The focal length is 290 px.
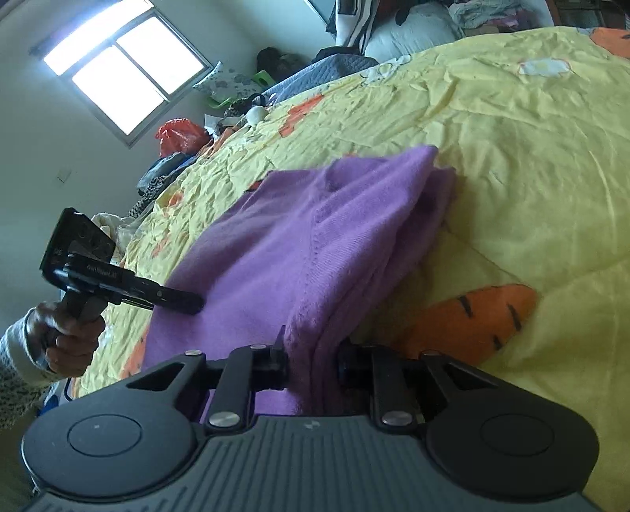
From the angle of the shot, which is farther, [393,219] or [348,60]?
[348,60]

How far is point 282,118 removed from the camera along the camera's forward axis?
0.590m

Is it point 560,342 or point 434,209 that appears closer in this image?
point 560,342

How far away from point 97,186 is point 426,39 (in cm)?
248.0

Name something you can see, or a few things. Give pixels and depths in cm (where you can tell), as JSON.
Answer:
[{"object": "bedspread", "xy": [531, 177], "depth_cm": 14.0}, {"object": "bright window", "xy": [126, 71]}, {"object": "red bag", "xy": [181, 136], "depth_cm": 147.5}]

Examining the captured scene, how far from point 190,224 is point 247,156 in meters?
0.171

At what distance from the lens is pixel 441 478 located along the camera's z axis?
0.038 m

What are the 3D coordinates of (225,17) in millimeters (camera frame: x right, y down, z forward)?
(-898, -2549, 2147)

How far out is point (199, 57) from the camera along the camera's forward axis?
2106mm

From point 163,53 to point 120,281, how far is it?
9.331 ft

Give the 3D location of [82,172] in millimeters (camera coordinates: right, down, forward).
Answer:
(-1803, -720, 1696)

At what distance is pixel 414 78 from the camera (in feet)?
1.082

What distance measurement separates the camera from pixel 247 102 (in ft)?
3.494

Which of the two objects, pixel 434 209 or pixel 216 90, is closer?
pixel 434 209

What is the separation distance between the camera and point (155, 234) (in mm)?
644

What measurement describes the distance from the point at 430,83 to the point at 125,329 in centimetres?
60.7

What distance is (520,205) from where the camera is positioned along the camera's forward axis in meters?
0.137

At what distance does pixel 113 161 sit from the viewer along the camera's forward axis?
6.080 ft
